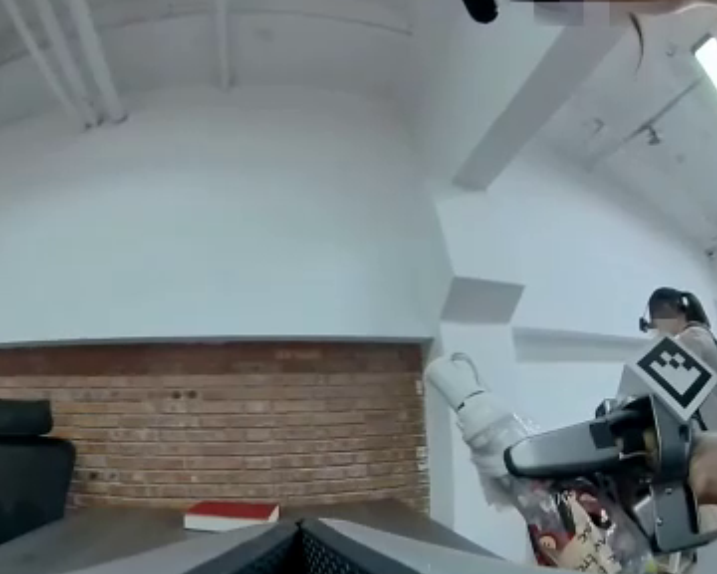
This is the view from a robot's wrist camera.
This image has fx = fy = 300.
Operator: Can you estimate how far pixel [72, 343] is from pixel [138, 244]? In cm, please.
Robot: 55.7 cm.
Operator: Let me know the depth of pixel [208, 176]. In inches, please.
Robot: 58.2 in.
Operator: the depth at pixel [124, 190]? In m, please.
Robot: 1.318 m.
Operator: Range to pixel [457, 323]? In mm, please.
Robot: 1429 mm.
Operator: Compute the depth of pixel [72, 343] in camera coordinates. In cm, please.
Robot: 96.2 cm.
